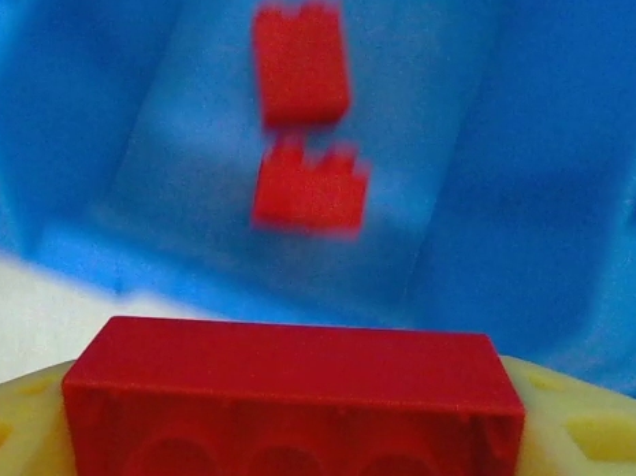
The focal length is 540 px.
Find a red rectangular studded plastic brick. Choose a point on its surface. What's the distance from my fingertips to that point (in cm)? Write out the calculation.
Where the fingertips would meet: pixel (285, 390), depth ≈ 9.3 cm
Red rectangular studded plastic brick: pixel (196, 417), depth ≈ 7.0 cm
Ahead = object depth - fingertip depth = 7.0 - 9.3 = -2.3 cm
Right of the fingertips ≈ -1.2 cm
Down from the fingertips ≈ -0.5 cm
Distance = √(ahead² + right² + down²) = √((-2.3)² + (-1.2)² + (-0.5)²) = 2.6 cm
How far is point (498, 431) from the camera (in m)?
0.067
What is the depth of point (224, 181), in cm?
21.5
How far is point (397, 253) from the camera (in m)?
0.216
